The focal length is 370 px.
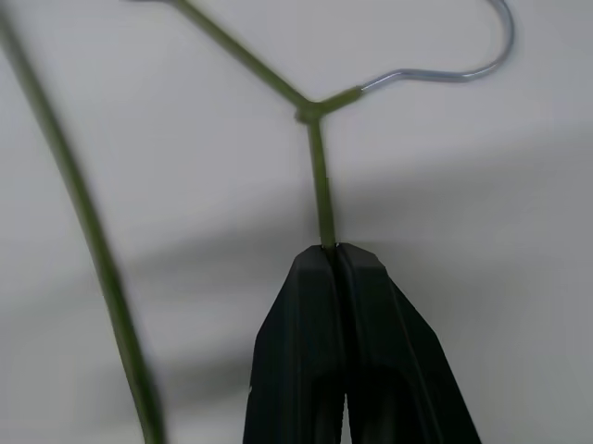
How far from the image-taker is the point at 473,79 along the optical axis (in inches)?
4.48

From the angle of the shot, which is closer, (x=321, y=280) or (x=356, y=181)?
(x=321, y=280)

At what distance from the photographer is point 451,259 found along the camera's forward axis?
101 millimetres

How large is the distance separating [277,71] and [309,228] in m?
0.049

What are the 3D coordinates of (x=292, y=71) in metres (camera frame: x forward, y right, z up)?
(0.109, 0.000, 0.045)

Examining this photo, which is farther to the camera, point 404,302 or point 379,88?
point 379,88

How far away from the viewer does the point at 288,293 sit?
0.070 meters

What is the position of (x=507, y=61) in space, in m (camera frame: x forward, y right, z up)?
(0.117, 0.070, 0.052)

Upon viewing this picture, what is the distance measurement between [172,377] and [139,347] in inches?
0.47

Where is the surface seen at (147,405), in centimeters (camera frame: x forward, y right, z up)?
(9.4, -3.7, -4.7)

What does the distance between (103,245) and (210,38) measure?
0.236 ft

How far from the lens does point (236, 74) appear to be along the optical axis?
0.367 ft

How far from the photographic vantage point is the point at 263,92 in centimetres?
11.1

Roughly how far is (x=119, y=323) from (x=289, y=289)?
55mm

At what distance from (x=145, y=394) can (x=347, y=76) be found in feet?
0.346

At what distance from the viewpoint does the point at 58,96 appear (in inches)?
4.32

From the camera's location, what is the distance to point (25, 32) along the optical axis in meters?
0.116

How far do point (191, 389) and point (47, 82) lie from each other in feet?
0.331

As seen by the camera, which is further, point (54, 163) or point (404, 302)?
point (54, 163)

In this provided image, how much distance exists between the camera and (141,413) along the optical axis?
3.65 inches

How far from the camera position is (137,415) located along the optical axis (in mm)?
93
